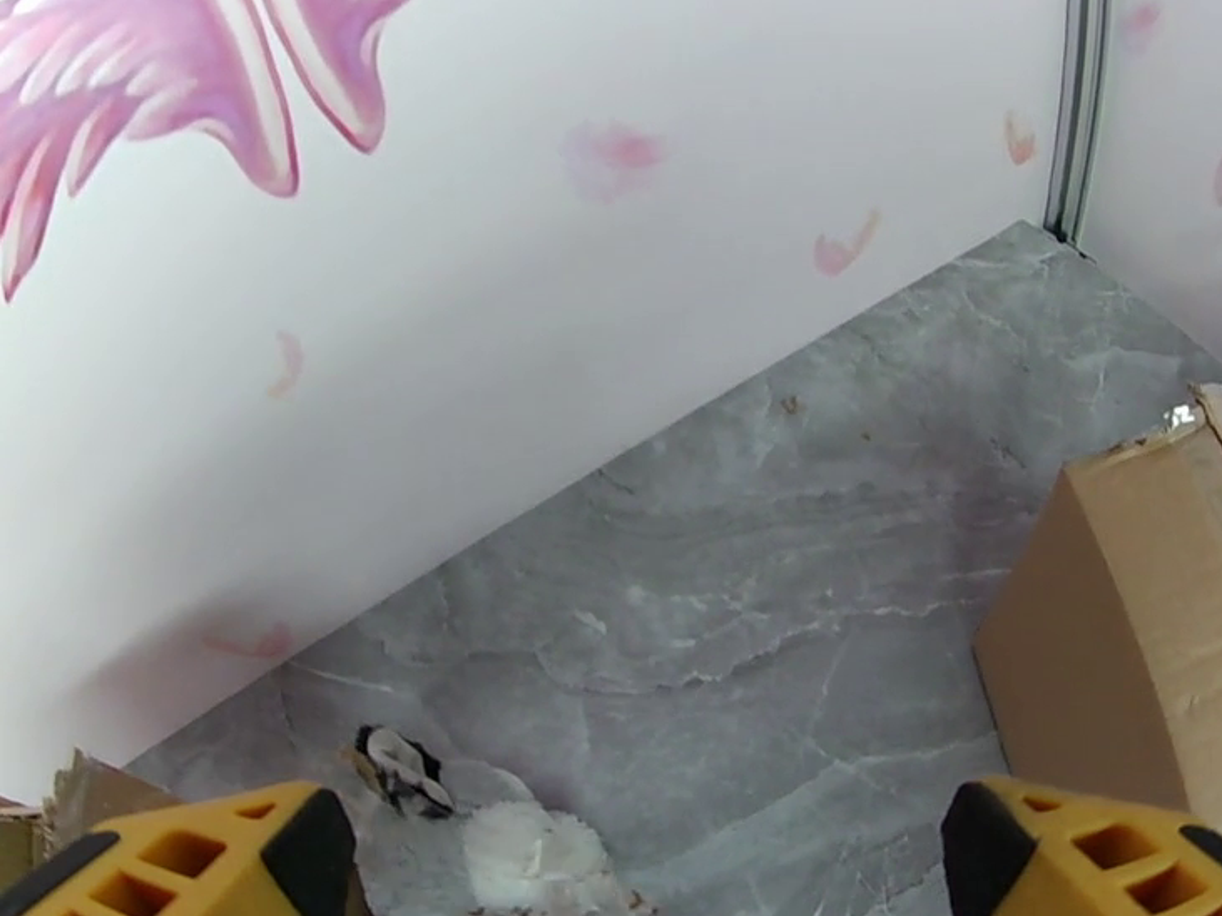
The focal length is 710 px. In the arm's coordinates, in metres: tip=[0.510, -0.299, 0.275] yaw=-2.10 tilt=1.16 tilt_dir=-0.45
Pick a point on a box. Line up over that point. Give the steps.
Box: at (1154, 642)
Where the gripper would land: (748, 914)
Offset right in the image ~ 0.150 m
Offset up in the image ~ 0.053 m
Image right, in the arm's axes = (cos(yaw), sin(yaw)) = (cos(-2.10), sin(-2.10)) = (-0.505, -0.863)
Image up, in the arm's axes = (-sin(yaw), cos(yaw)) = (0.863, -0.505)
Move = offset right * image right + offset up * image up = 0.150 * (-0.505, -0.863) + 0.053 * (0.863, -0.505) = (-0.030, -0.156) m
Goal = tip + move = (0.510, -0.299) + (-0.030, -0.156) = (0.480, -0.455) m
Distance to move = sqrt((-0.030)**2 + (-0.156)**2) = 0.159 m
Already lined up (within 0.02 m)? 0.159 >= 0.02, so no
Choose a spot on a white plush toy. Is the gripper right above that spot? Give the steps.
White plush toy: at (498, 890)
Where the gripper would land: (748, 914)
Offset right in the image ~ -0.096 m
Offset up in the image ~ 0.005 m
Image right, in the arm's axes = (cos(yaw), sin(yaw)) = (cos(-2.10), sin(-2.10)) = (-0.505, -0.863)
Image up, in the arm's axes = (-sin(yaw), cos(yaw)) = (0.863, -0.505)
Move = offset right * image right + offset up * image up = -0.096 * (-0.505, -0.863) + 0.005 * (0.863, -0.505) = (0.053, 0.080) m
Goal = tip + move = (0.510, -0.299) + (0.053, 0.080) = (0.563, -0.219) m
Distance to move = sqrt(0.053**2 + 0.080**2) = 0.096 m
Lined up (within 0.02 m)? 0.096 >= 0.02, so no
